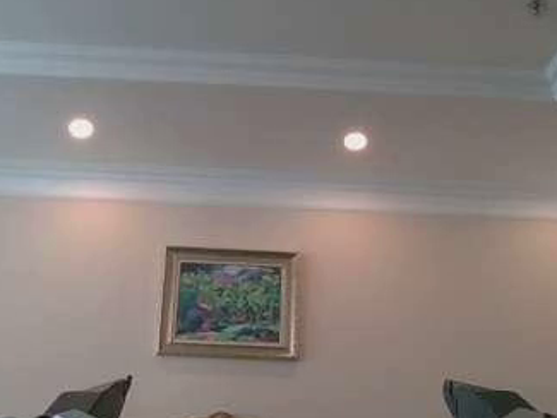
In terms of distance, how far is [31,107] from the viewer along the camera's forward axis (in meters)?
3.36

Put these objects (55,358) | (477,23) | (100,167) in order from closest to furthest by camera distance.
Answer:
(477,23) < (55,358) < (100,167)

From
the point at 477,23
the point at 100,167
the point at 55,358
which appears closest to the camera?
the point at 477,23

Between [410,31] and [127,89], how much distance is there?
4.379 feet

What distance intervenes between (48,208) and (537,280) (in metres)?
2.85

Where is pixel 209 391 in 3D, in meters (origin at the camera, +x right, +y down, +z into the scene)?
(-0.360, 0.964, 3.483)

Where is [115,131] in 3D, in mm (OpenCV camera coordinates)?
(-865, -413, 3562)

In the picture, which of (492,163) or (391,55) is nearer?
(391,55)

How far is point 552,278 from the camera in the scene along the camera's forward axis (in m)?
3.91

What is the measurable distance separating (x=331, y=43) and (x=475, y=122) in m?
0.91

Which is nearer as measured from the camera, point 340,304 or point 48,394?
point 48,394

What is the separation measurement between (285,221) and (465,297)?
1107 millimetres

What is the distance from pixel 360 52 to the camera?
312.0 cm

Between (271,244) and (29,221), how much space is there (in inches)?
54.59

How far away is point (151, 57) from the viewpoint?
3124mm

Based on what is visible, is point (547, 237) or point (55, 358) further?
point (547, 237)

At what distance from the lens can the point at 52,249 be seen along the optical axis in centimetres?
372.6

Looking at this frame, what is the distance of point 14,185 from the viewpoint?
151.38 inches

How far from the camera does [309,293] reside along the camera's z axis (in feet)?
12.28

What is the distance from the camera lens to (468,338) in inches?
146.24

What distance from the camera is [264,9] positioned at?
285.7 centimetres

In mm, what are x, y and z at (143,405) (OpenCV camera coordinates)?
(-702, 1023, 3419)

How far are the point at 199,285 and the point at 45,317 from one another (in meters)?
0.85
